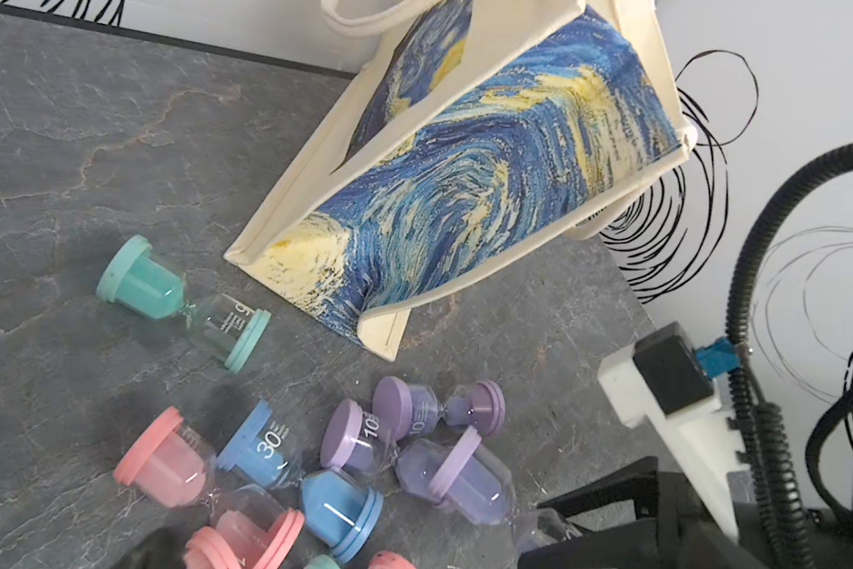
Question: How far past the fingertips, in the pointing direction, is the canvas bag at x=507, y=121? Answer in mm. Number only.
Answer: 274

Question: How far is the canvas bag laterally from where the fingertips are? Answer in mm. Number only. Positive means left.
Answer: -49

